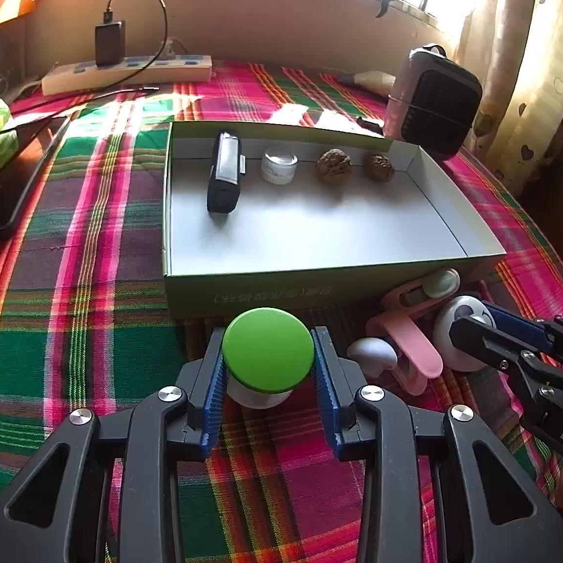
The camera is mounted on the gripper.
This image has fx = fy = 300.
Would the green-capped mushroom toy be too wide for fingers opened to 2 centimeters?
Yes
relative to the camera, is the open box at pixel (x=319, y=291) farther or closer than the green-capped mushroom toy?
Farther
